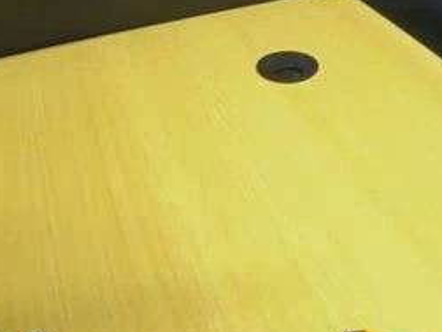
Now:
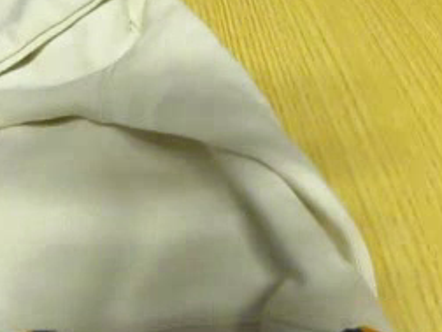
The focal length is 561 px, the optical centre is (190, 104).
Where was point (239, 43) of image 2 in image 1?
out of view
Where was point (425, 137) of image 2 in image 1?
out of view
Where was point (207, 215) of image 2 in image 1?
out of view
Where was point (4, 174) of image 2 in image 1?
out of view
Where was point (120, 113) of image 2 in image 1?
out of view
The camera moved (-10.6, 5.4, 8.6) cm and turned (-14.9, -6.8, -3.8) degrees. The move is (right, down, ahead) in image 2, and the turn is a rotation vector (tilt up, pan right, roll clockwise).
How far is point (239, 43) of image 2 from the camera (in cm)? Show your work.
Match in image 1: out of view, so can't triangulate
Depth by eye ≈ 25.0 cm
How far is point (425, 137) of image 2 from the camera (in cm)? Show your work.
Match in image 1: out of view, so can't triangulate
Depth by eye ≈ 20.0 cm
